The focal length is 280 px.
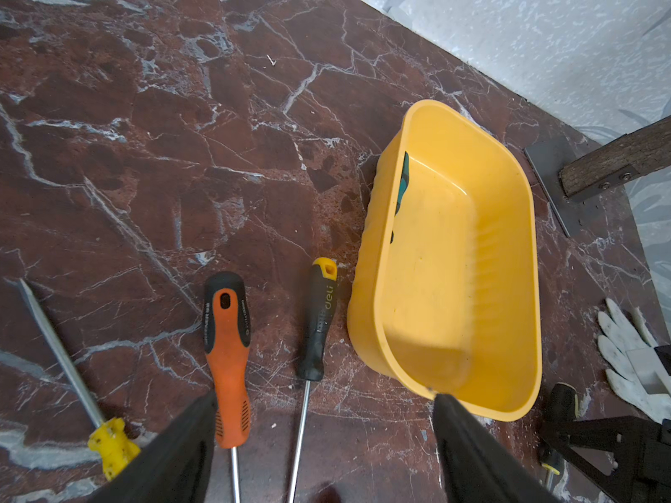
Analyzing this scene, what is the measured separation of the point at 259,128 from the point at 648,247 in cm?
78.3

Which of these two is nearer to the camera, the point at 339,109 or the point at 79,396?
the point at 79,396

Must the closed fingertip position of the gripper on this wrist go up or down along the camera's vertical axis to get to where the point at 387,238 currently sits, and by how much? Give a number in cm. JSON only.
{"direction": "up", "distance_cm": 5.8}

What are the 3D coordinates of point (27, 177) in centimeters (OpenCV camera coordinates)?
(-19.7, -4.5, 17.1)

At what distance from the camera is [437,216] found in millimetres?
322

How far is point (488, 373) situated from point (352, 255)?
0.520 ft

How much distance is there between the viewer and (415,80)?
0.379 metres

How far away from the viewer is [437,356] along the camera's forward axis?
0.895 ft

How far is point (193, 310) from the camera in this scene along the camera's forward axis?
0.195 m

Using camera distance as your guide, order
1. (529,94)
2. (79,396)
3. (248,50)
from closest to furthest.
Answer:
1. (79,396)
2. (248,50)
3. (529,94)

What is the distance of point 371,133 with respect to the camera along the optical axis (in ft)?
1.041

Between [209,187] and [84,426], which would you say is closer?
[84,426]

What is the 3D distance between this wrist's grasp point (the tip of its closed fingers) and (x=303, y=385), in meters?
0.129

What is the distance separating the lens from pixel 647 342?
17.46 inches

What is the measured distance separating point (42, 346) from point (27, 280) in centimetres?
3.8

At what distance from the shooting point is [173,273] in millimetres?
195

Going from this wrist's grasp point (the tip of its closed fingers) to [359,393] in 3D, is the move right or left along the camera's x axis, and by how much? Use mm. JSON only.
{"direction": "right", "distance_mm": 23}

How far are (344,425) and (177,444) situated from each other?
17.7 centimetres

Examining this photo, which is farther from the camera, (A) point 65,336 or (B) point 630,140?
(B) point 630,140

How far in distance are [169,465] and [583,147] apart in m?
0.744

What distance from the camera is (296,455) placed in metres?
0.196

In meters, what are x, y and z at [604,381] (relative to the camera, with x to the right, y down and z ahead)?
(0.351, 0.159, 0.386)

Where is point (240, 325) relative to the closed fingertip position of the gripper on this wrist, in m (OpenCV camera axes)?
(-0.057, -0.005, 0.084)

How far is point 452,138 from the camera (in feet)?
0.985

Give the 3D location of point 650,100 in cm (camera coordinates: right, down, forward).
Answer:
(58.3, -26.3, 54.8)

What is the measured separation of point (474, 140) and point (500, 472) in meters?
0.299

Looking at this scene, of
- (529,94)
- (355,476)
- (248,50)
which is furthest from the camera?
(529,94)
